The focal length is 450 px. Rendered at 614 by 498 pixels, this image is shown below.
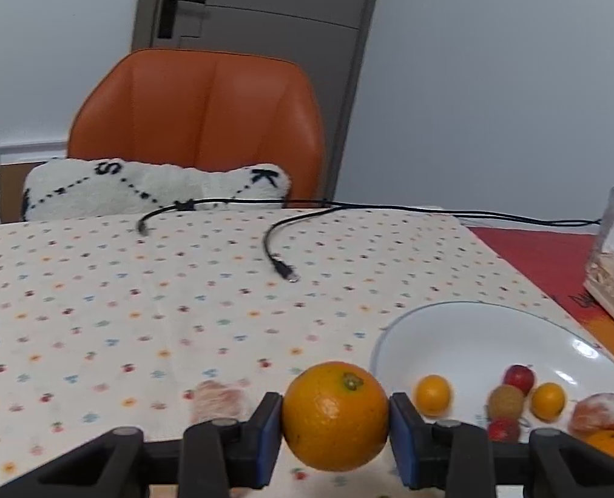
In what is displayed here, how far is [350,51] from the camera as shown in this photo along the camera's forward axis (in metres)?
1.682

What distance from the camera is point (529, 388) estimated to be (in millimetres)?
266

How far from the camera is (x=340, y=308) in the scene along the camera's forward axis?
0.353m

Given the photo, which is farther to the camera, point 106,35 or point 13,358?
point 106,35

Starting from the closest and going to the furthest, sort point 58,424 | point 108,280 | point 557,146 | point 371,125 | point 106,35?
point 58,424, point 108,280, point 557,146, point 106,35, point 371,125

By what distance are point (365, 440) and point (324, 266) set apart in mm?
294

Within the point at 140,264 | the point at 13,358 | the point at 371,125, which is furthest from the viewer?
the point at 371,125

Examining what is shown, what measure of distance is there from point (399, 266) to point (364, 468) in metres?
0.249

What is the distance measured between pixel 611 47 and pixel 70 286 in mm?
1067

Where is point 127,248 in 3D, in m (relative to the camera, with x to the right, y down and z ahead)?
(-0.165, -0.003, 0.393)

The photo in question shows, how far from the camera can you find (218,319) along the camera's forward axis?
31.9 centimetres

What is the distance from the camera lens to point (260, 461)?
0.099m

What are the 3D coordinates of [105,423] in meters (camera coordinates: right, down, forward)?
(-0.112, 0.092, 0.216)

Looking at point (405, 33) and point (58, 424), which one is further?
point (405, 33)

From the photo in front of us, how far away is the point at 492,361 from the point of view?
300mm

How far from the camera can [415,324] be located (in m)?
0.290

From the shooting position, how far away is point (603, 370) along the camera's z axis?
10.74 inches

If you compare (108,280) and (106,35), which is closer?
(108,280)

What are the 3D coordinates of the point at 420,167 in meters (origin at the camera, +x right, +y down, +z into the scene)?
(0.362, -0.269, 1.418)

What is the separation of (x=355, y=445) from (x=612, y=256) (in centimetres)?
48.1

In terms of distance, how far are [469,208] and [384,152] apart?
48.0cm

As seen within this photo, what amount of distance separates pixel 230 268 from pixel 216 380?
0.459 ft

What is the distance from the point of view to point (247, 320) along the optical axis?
0.324m
